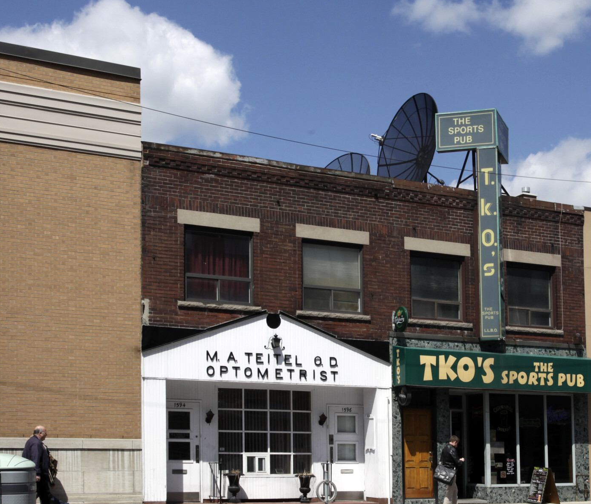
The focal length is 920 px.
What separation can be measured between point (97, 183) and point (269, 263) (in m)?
4.39

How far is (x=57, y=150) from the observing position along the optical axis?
1921cm

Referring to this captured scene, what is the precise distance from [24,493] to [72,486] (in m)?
3.03

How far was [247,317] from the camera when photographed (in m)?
20.6

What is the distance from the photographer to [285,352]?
68.7ft

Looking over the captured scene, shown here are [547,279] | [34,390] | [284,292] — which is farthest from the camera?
[547,279]

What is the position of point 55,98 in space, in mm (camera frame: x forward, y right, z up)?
(19297, -5017, 3219)

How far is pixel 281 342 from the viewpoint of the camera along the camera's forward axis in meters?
20.9

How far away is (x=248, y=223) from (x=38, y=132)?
201 inches

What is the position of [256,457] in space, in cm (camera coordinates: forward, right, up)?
(2095, -89, -470)

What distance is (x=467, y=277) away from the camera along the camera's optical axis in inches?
947

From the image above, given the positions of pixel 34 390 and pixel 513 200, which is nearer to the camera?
pixel 34 390

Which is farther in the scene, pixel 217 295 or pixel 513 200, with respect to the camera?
pixel 513 200

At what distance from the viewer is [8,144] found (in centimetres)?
1869

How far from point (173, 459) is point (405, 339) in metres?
6.43

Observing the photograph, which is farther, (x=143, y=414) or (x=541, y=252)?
(x=541, y=252)

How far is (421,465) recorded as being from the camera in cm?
2260

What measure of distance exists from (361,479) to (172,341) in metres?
6.11

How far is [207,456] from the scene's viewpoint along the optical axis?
66.7 ft

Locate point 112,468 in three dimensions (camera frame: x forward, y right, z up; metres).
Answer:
(18.69, -3.74, -4.44)

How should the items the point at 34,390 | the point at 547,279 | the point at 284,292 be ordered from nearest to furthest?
the point at 34,390, the point at 284,292, the point at 547,279

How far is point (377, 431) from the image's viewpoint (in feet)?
72.3

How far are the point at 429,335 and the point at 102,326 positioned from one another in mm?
8429
